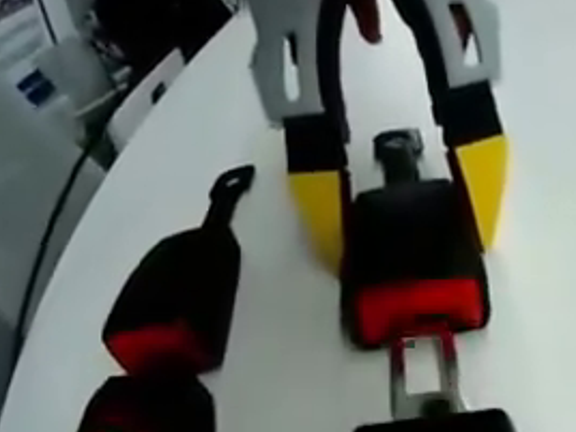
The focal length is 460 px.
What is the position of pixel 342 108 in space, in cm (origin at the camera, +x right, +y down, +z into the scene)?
(2.0, -4.3, 17.8)

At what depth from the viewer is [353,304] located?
152 mm

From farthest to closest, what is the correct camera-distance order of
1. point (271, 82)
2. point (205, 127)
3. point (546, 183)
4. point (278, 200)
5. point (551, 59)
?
point (205, 127) > point (551, 59) > point (278, 200) > point (546, 183) > point (271, 82)

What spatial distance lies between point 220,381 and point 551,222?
159mm

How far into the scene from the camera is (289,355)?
0.563 feet

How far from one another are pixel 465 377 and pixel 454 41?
121 mm

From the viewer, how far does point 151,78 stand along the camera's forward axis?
830 millimetres

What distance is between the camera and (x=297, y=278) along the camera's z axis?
0.204 meters

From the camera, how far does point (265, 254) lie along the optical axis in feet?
0.741

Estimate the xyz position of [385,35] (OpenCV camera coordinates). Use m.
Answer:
(0.093, -0.199, 0.462)

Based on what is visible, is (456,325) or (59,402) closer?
(456,325)

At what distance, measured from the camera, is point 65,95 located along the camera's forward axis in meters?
1.814

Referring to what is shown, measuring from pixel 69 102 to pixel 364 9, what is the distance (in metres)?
1.924

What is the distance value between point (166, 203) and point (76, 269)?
0.256 feet

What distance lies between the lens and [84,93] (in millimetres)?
1898

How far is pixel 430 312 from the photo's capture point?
14.1 cm

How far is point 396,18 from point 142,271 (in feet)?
1.497

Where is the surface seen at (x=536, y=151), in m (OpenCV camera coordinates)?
(0.133, -0.040, 0.222)

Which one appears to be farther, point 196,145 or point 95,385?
point 196,145

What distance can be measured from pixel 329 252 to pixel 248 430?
0.251 ft

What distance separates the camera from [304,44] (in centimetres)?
16.6

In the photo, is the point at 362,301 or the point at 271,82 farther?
the point at 271,82

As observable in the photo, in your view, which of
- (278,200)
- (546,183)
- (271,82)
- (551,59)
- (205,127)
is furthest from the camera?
(205,127)
